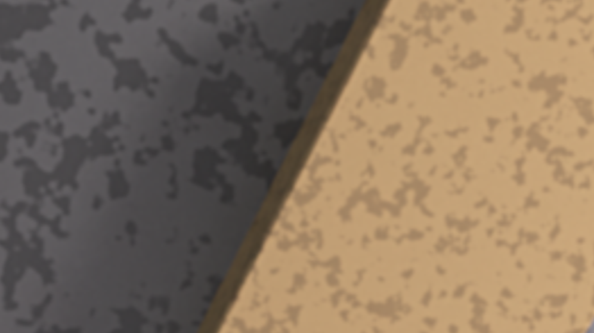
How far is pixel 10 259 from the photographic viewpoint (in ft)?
0.638

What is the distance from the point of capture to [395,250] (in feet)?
0.507

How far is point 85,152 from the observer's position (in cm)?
19.1

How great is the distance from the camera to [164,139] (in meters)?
0.191

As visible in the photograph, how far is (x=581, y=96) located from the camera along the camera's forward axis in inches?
5.95

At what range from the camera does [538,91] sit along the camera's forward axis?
0.151m

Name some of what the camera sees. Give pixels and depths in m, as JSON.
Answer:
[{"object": "box", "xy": [445, 214], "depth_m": 0.154}]
